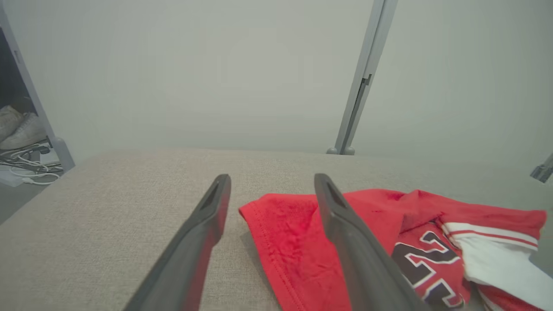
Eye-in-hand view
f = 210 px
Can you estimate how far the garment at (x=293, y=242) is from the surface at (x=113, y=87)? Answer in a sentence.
My estimate is 28.3 inches.
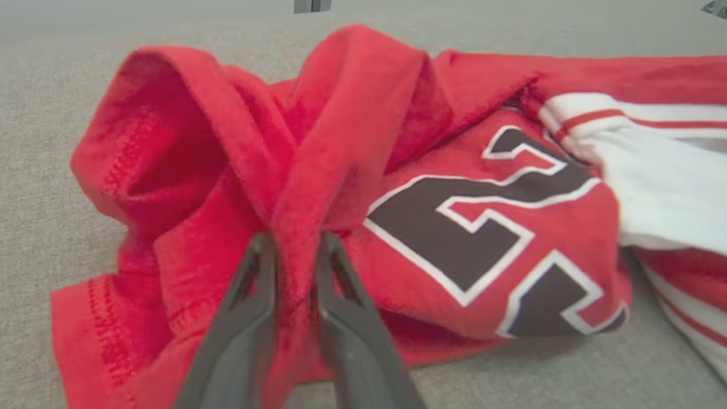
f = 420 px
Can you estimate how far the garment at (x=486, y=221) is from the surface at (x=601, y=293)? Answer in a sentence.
My estimate is 1.3 inches.
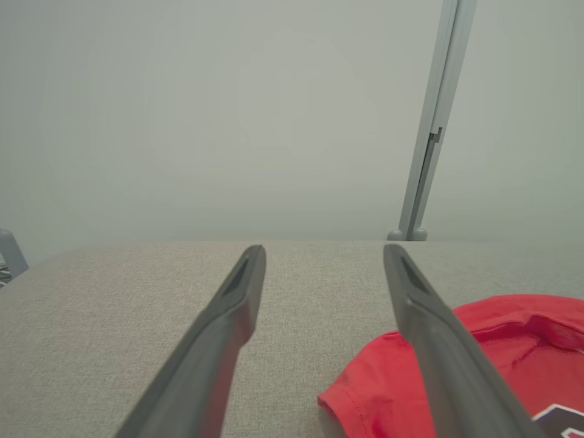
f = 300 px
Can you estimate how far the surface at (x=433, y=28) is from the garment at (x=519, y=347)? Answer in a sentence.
My estimate is 24.0 inches.
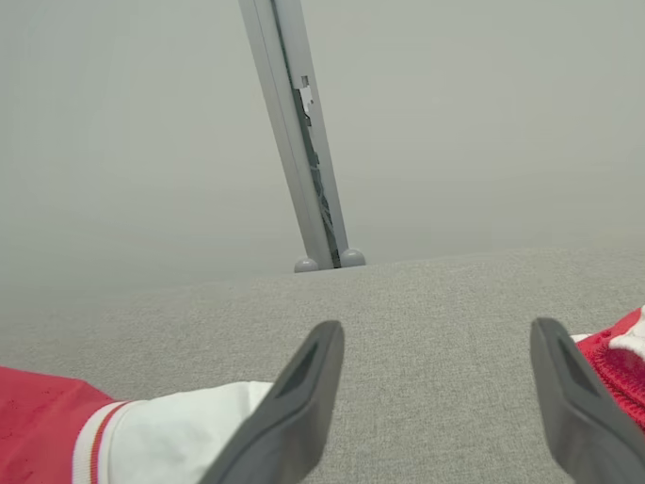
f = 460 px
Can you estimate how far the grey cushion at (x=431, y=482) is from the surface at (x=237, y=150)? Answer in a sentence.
My estimate is 23.0 inches.
